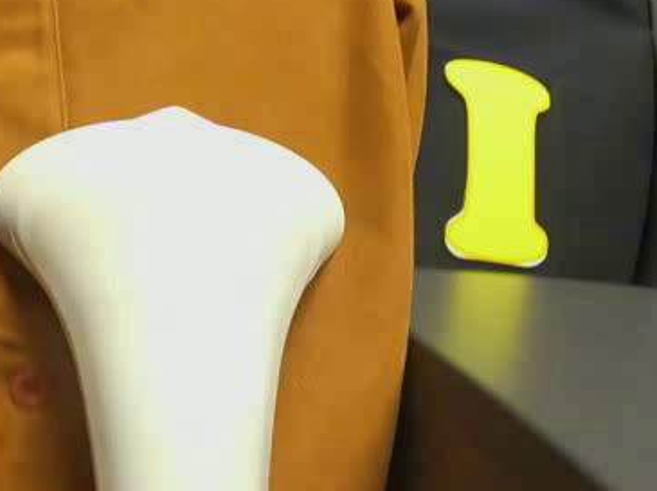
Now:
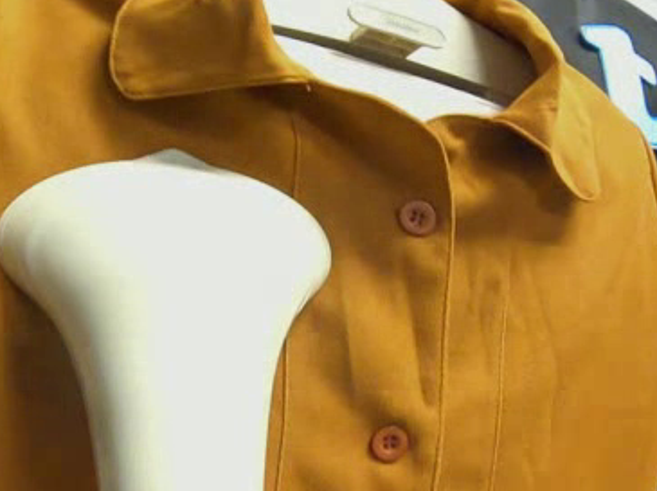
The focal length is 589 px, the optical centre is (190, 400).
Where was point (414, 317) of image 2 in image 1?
out of view
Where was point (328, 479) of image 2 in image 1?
out of view
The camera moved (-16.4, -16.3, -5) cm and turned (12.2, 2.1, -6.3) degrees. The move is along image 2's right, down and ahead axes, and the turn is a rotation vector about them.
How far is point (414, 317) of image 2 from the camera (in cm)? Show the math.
In image 1: out of view, so can't triangulate
Depth by eye: about 20.8 cm
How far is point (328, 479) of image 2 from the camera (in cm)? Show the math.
In image 1: out of view, so can't triangulate
Depth by eye: about 21.5 cm
